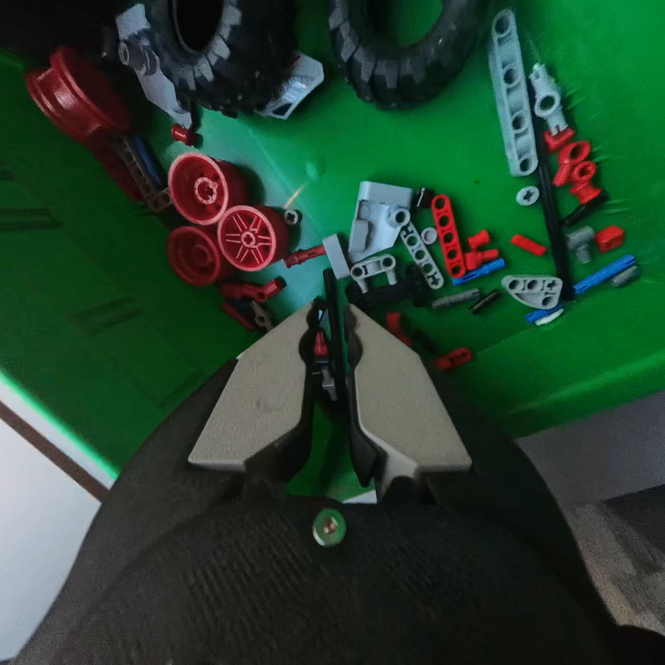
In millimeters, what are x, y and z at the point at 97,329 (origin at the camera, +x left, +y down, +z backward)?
(95, -1, -112)

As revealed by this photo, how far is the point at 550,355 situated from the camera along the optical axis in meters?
0.129

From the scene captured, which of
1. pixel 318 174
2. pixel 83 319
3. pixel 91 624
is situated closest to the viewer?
pixel 91 624

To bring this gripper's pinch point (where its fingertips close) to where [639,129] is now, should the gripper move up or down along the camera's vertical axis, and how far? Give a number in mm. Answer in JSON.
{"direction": "up", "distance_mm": 56}

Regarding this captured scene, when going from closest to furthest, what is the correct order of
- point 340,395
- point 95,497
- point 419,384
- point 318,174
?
1. point 419,384
2. point 318,174
3. point 340,395
4. point 95,497

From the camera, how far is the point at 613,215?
12.0 centimetres

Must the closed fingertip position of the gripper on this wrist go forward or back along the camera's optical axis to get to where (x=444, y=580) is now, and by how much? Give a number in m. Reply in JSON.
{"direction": "back", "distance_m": 0.108}

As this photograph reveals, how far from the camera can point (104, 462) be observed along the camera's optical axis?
9.6cm

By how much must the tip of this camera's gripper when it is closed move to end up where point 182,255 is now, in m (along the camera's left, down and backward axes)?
(0.082, -0.027, 0.000)

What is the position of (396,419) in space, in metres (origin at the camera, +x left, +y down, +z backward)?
(-0.017, 0.023, -0.074)

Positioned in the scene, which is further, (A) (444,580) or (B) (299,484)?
(B) (299,484)

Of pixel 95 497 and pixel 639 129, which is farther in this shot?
pixel 95 497

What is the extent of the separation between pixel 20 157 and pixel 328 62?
0.452 feet

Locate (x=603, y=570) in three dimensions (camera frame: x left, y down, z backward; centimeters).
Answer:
(-120.7, 106.1, -124.4)

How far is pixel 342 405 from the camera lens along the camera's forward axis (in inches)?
7.36

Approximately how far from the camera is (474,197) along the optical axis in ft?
0.426

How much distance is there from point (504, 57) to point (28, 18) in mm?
178

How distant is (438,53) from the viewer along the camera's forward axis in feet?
0.308

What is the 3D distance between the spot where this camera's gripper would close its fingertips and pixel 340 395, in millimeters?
64

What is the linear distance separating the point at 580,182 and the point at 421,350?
0.333 ft

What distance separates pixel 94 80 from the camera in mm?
124

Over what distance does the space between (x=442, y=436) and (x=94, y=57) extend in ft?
0.697

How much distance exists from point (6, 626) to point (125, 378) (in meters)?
0.894

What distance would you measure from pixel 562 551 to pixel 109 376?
5.59 inches

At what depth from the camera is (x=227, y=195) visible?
0.131 metres

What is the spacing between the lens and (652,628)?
1191 mm

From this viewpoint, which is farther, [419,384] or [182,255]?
[182,255]
